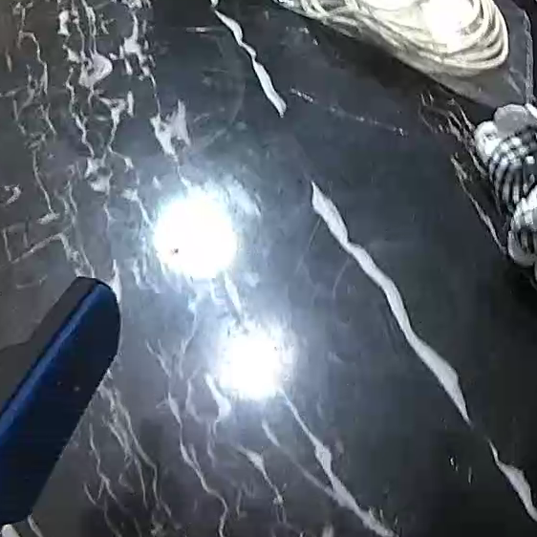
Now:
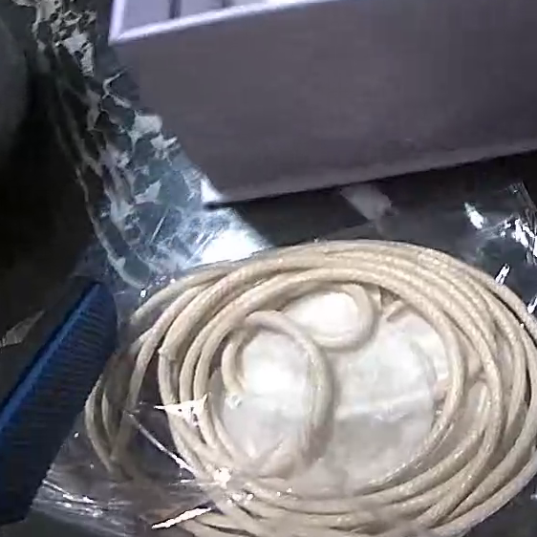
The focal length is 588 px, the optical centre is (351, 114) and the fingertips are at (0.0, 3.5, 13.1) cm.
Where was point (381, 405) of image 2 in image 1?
[446, 8]
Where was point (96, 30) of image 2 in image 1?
out of view
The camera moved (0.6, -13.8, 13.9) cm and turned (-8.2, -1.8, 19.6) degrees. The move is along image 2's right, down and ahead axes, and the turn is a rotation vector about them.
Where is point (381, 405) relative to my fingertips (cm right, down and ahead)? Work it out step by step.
In image 1: (446, 8)
Lens distortion: large, but it mostly cancels out here
Corrected for the turn = (446, 8) rotated by (8.2, 1.8, -19.6) degrees = (411, -112)
Disparity in y = -112 - 405 = -517 px
Pixels from centre = -112 - 114 = -226 px
Depth = (focal length * move down - pixels from centre * move ahead) / disparity = (588 * (-13.8) - (-226) * 13.9) / (-517) = (-8114.4 - (-3141.4)) / (-517) = -4973 / (-517) = 9.6 cm
Right of the camera: about 0.5 cm
Down from the camera: about 5.2 cm
Offset = (right, down, depth) - fingertips = (0.5, 5.2, 9.6) - (0.0, 3.5, 13.1) = (0.5, 1.7, -3.5) cm
Would the fingertips close on that exact spot? maybe
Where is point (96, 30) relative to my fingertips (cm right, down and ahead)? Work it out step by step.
In image 1: out of view, so can't triangulate
Depth: about 17.5 cm
Right of the camera: about -8.2 cm
Down from the camera: about -2.7 cm
Offset = (right, down, depth) - fingertips = (-8.2, -2.7, 17.5) - (0.0, 3.5, 13.1) = (-8.2, -6.2, 4.4) cm
Would the fingertips close on that exact spot? no
